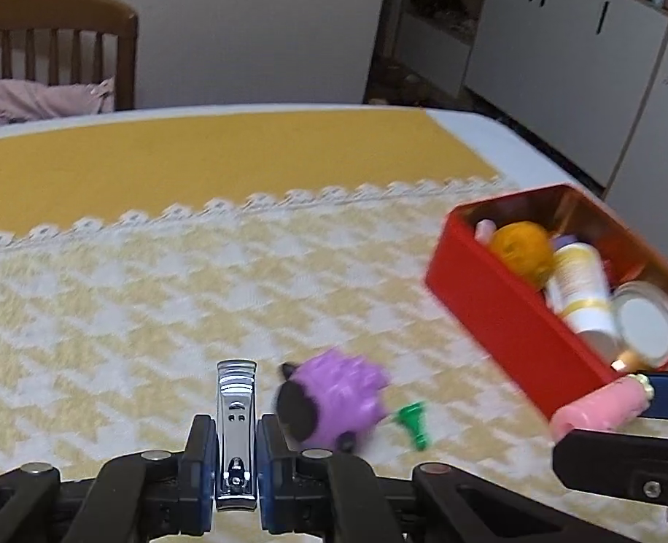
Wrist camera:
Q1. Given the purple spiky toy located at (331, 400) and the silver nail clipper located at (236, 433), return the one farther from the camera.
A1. The purple spiky toy.

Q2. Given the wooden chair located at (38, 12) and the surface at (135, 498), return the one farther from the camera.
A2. The wooden chair located at (38, 12).

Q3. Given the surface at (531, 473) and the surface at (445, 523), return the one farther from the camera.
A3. The surface at (531, 473).

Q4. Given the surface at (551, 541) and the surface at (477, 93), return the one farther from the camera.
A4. The surface at (477, 93).

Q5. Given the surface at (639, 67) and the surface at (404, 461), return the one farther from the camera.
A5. The surface at (639, 67).

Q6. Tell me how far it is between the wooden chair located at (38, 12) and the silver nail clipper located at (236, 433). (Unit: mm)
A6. Approx. 1069 mm.

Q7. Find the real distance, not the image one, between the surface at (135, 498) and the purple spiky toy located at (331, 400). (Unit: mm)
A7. Approx. 184 mm.

